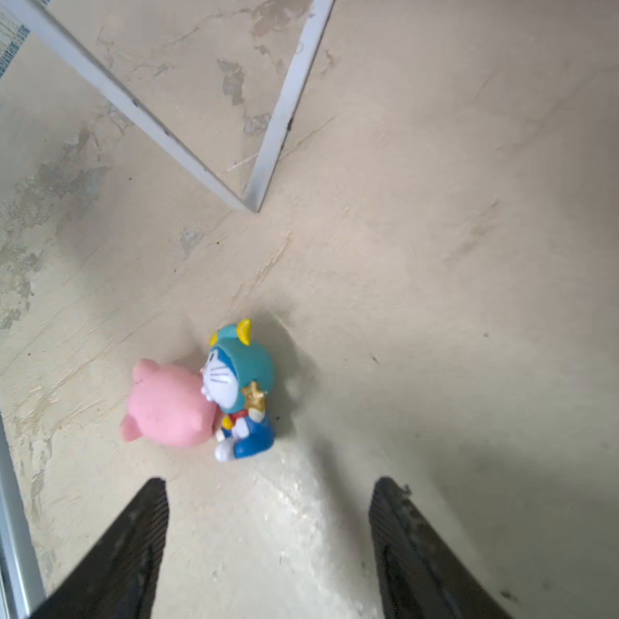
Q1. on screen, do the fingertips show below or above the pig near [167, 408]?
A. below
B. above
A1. A

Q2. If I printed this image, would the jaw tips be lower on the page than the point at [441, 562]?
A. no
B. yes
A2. A

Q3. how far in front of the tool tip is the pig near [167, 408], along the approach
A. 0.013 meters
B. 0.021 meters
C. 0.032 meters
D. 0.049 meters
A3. D

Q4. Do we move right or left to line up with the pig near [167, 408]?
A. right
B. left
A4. B

